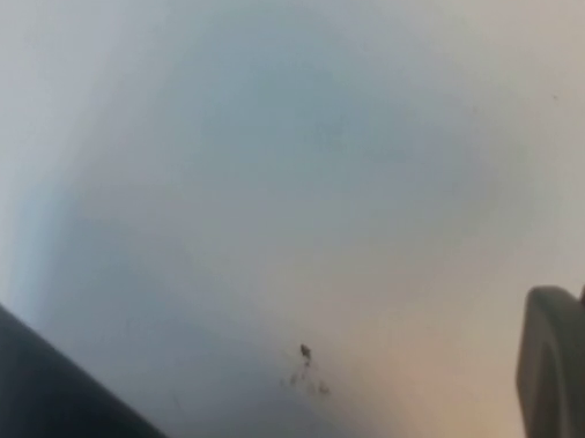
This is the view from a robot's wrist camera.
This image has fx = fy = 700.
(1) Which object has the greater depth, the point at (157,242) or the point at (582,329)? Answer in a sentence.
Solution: Depth comparison of the point at (157,242) and the point at (582,329): the farther is the point at (157,242).
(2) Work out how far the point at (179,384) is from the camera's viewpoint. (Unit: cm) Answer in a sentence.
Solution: The picture puts the point at (179,384) at a depth of 24 cm.
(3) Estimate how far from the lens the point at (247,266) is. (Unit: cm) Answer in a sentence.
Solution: The point at (247,266) is at a depth of 24 cm.
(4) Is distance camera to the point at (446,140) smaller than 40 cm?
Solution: yep
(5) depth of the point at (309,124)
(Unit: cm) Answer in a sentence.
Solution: Looking through the camera, the point at (309,124) is about 24 cm away.
